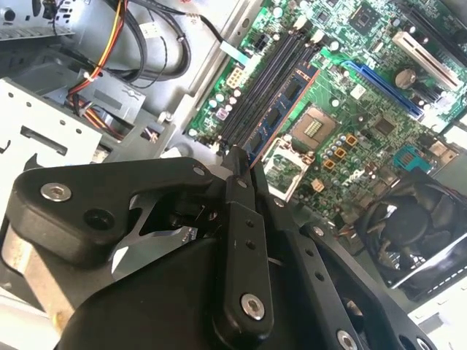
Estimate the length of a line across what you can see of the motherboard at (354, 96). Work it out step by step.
True span ≈ 25.1 cm
Endpoints: (249, 31), (454, 158)
Span in the image = √((454 - 249)² + (158 - 31)²) = 241 px
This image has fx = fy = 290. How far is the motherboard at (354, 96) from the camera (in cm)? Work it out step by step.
Distance = focal length · true span / span in the image = 290 · 25.1 / 241 = 30.2 cm
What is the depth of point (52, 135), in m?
0.177
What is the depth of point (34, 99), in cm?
16.6
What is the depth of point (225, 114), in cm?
31.2
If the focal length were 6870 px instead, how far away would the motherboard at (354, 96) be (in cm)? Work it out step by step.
Distance = focal length · true span / span in the image = 6870 · 25.1 / 241 = 715.5 cm
